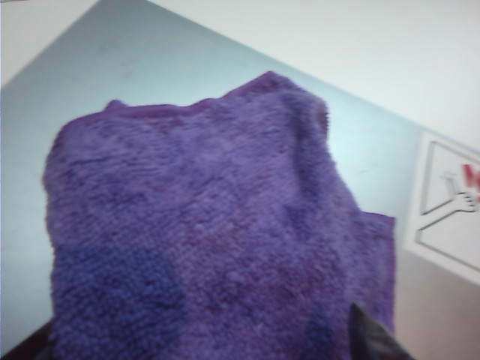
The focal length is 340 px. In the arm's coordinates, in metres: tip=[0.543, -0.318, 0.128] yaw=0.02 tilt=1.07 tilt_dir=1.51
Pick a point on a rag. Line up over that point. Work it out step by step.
Rag: at (209, 241)
Spot straight below the gripper: (211, 321)
Offset right in the picture ≈ -0.002 m
Offset up in the picture ≈ 0.026 m
Picture right, in the arm's axes = (cos(yaw), sin(yaw)) = (cos(0.02), sin(0.02)) = (1.000, 0.020)
Picture up, in the arm's axes = (-sin(yaw), cos(yaw)) = (-0.020, 1.000)
Move = offset right × picture right + offset up × picture up = -0.002 × (1.000, 0.020) + 0.026 × (-0.020, 1.000) = (-0.003, 0.026) m
Target = tip + move = (0.543, -0.318) + (-0.003, 0.026) = (0.540, -0.292) m
Length of the move = √((-0.003)² + 0.026²) = 0.026 m
Lined up before moving (within 0.02 m)? 0.026 ≥ 0.02, so no
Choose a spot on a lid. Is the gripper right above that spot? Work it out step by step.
Lid: at (121, 60)
Spot straight below the gripper: (211, 321)
Offset right in the picture ≈ -0.062 m
Offset up in the picture ≈ 0.150 m
Picture right, in the arm's axes = (cos(yaw), sin(yaw)) = (cos(0.02), sin(0.02)) = (1.000, 0.020)
Picture up, in the arm's axes = (-sin(yaw), cos(yaw)) = (-0.020, 1.000)
Move = offset right × picture right + offset up × picture up = -0.062 × (1.000, 0.020) + 0.150 × (-0.020, 1.000) = (-0.065, 0.149) m
Target = tip + move = (0.543, -0.318) + (-0.065, 0.149) = (0.478, -0.169) m
Length of the move = √((-0.065)² + 0.149²) = 0.163 m
Lined up (within 0.02 m)? 0.163 ≥ 0.02, so no
